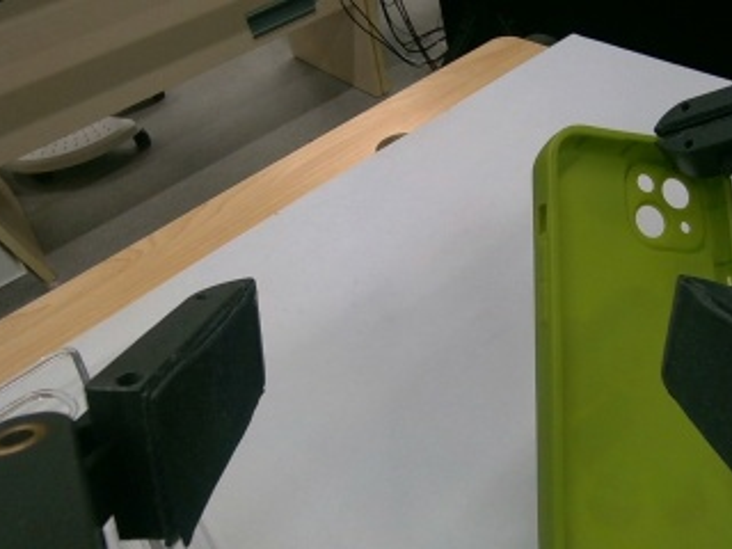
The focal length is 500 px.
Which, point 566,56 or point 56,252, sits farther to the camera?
point 56,252

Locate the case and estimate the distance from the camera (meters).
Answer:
(614, 378), 0.157 meters

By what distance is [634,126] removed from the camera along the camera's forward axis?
417 millimetres

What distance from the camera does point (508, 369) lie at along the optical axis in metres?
0.290

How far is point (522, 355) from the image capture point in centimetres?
29.4

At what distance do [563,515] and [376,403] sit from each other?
6.31 inches

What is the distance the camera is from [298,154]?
52.6cm

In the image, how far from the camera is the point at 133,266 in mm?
455

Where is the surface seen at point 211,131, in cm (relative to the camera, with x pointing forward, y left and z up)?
(182.6, 54.7, 51.2)

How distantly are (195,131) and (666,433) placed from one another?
1.923m

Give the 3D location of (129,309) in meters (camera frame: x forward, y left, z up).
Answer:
(0.390, 0.177, -0.027)

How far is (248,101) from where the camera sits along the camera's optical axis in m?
1.922

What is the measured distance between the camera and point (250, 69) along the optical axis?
6.889ft

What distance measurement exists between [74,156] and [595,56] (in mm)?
1699

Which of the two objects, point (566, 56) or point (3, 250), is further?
point (3, 250)

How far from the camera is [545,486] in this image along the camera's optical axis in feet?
0.475

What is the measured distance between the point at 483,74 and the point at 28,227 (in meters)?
1.561

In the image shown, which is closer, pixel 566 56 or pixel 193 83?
pixel 566 56
